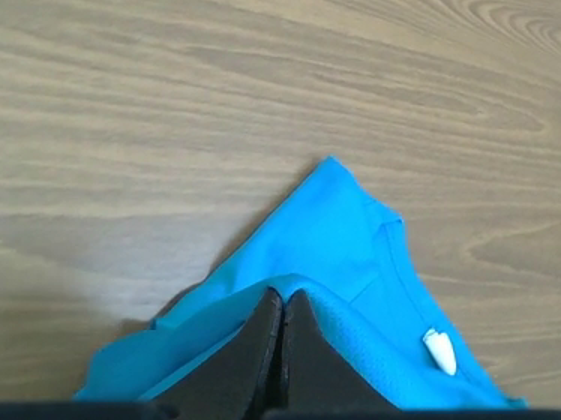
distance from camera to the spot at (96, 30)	27.3 centimetres.
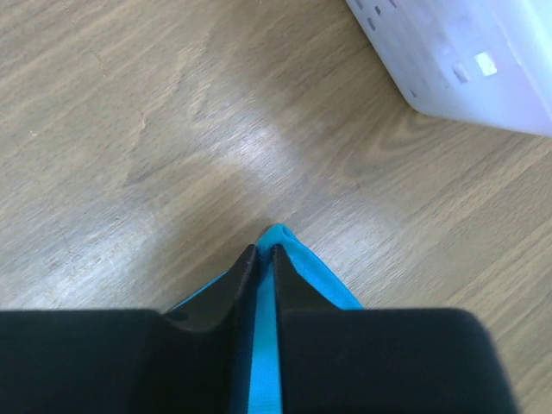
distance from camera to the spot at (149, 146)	14.6 centimetres.
